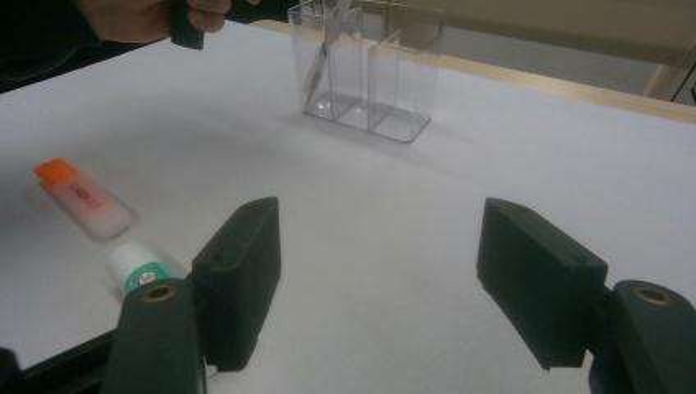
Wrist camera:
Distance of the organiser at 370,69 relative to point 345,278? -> 17.6 centimetres.
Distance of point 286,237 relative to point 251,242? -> 18.1 centimetres.
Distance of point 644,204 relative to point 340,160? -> 24.0 centimetres.
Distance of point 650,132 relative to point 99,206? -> 48.6 centimetres.
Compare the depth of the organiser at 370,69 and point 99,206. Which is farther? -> The organiser at 370,69.
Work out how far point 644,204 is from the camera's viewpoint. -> 26.8 centimetres.
